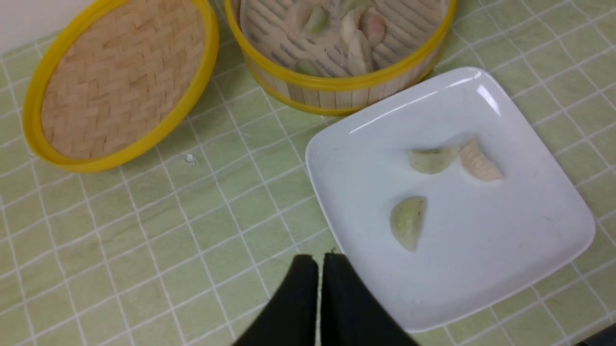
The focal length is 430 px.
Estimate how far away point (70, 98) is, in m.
0.534
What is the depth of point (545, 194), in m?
0.447
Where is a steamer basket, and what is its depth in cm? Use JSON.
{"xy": [326, 96], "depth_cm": 46.4}
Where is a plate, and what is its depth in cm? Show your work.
Location: (507, 229)
Edge pixels: (397, 94), (500, 299)
Span in pixels = sqrt((500 - 397)^2 + (299 - 94)^2) = 229 px
Real span ≈ 23.7 cm
Depth = focal length * real span / span in pixels = 430 * 23.7 / 229 = 44.5 cm
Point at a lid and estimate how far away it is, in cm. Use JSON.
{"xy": [122, 73], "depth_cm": 53.3}
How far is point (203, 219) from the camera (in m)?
0.479
